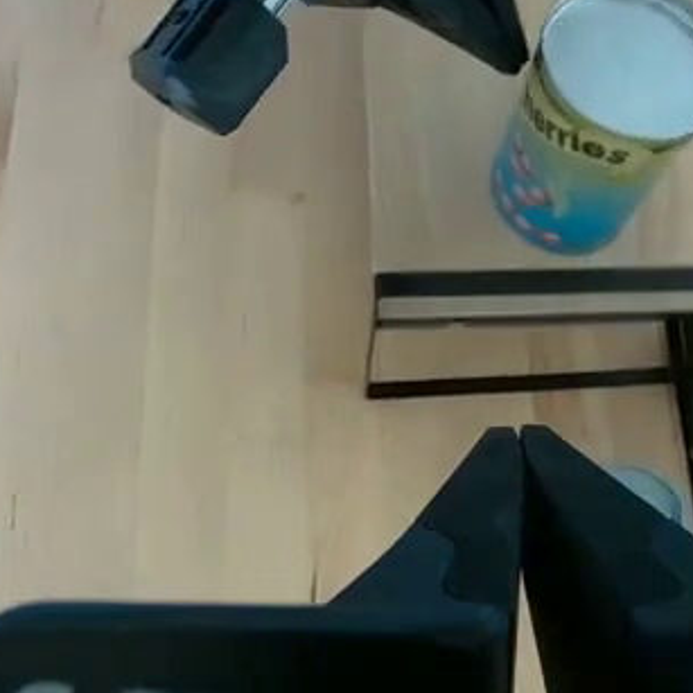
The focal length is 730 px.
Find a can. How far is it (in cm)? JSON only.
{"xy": [628, 73], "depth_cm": 25.0}
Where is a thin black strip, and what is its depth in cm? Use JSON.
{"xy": [468, 387], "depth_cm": 45.9}
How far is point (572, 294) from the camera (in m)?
0.29
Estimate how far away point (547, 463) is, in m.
0.09
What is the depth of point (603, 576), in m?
0.06
